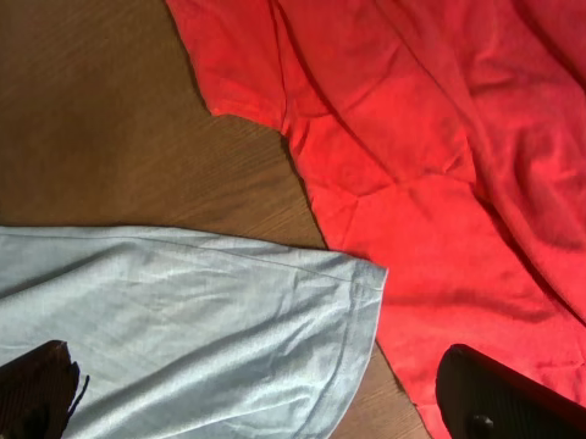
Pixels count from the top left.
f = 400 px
fingers to the cloth near (458, 109) how far
Answer in a sentence.
Answer: The distance from the fingertips to the cloth near (458, 109) is 26.6 cm.
